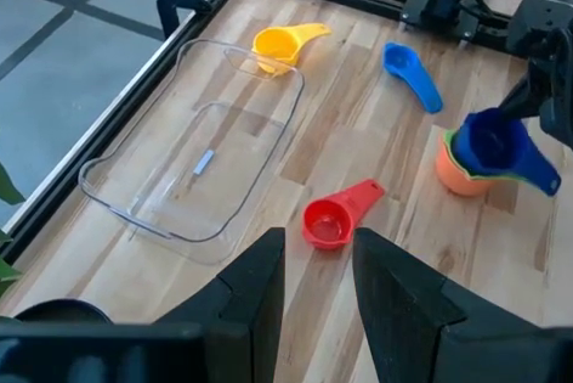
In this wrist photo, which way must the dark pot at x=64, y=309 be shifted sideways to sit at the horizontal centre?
right
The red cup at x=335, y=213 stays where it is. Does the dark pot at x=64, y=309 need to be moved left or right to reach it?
right
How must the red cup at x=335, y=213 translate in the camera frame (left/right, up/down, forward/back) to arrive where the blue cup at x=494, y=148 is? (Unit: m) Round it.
right 0.19 m / up 0.08 m / back 0.02 m
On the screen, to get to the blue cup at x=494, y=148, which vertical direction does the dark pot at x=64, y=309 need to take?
up
